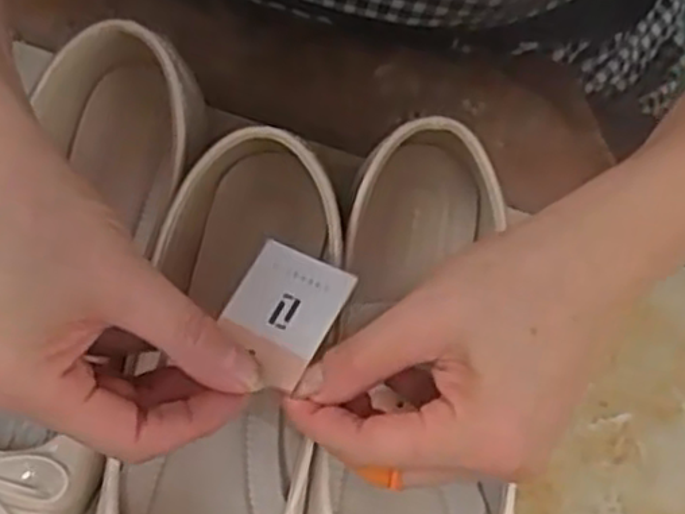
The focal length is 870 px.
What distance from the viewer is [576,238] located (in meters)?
0.287

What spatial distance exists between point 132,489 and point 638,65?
38.2 centimetres

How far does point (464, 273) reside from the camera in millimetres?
291

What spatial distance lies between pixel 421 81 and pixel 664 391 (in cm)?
18.4

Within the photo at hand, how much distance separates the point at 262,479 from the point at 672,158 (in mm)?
196

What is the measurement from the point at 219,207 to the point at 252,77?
0.075 m

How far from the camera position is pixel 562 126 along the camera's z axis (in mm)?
442

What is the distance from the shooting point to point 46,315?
26.9 centimetres

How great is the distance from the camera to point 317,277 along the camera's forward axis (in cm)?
31.8

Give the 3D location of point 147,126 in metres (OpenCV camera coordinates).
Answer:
(-0.088, -0.058, 0.391)

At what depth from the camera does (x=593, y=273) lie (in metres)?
0.283

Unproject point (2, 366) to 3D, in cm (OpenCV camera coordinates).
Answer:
(-10.7, 3.4, 26.7)

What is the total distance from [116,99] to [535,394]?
8.99 inches

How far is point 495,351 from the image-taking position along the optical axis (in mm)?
276

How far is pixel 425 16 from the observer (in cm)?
41.4

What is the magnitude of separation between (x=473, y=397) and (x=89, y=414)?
0.122 metres

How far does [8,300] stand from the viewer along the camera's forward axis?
268 millimetres

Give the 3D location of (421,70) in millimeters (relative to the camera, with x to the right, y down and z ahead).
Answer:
(38, -91, 441)
